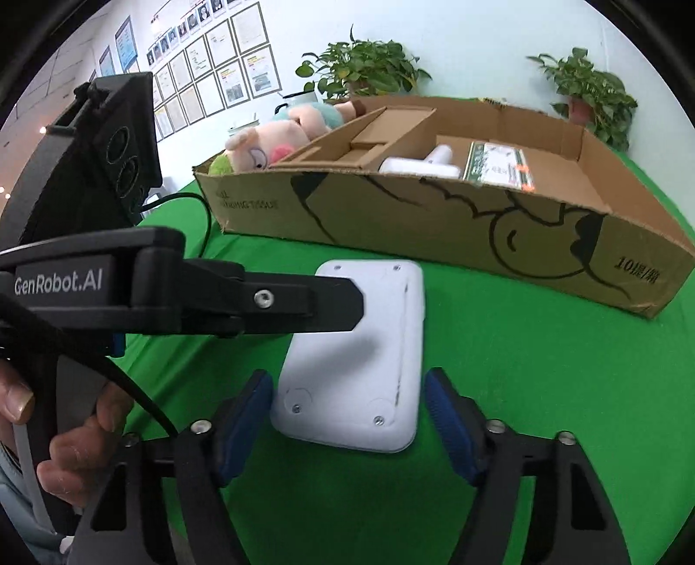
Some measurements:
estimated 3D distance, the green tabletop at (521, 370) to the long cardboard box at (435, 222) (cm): 10.0
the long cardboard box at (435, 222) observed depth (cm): 15.2
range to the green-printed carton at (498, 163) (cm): 19.3
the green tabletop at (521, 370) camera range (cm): 12.0
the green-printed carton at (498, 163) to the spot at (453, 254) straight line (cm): 11.9
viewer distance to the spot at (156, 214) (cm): 38.9
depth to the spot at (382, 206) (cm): 15.8
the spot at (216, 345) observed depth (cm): 16.3
